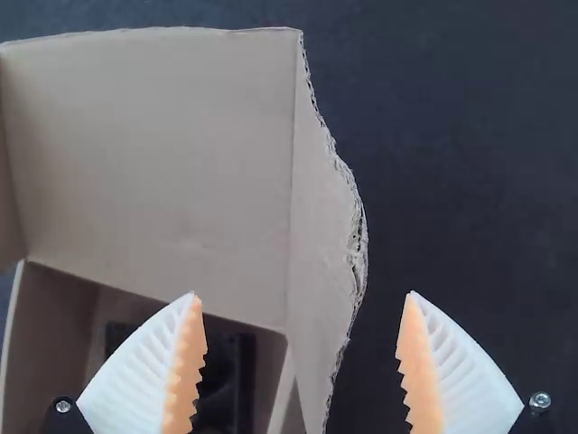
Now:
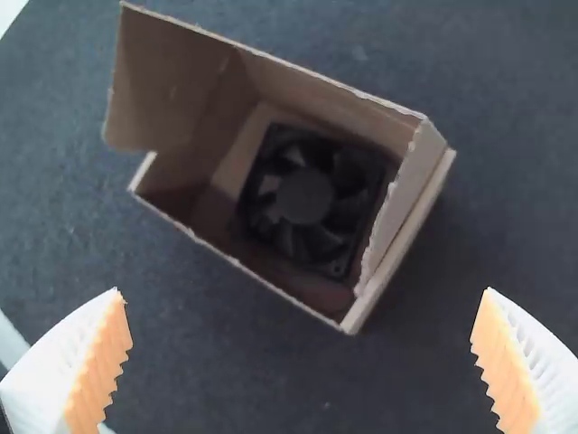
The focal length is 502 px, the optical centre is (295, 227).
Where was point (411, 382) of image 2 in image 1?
out of view
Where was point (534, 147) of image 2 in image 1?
[457, 265]
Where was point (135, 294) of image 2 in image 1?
out of view
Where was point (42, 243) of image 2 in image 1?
out of view
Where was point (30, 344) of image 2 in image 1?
out of view
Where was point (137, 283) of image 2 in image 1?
out of view
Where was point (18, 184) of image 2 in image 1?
out of view
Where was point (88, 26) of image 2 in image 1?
out of view
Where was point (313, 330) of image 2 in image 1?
out of view
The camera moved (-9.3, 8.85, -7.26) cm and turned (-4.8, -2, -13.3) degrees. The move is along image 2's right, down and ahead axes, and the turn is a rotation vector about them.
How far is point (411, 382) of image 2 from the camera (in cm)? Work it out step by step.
Same point in image 1: out of view, so can't triangulate
Estimated depth ~ 34.5 cm
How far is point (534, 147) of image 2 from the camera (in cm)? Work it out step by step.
Same point in image 1: (457, 265)
Lens distortion: too large to triangulate
Estimated depth ~ 36.4 cm
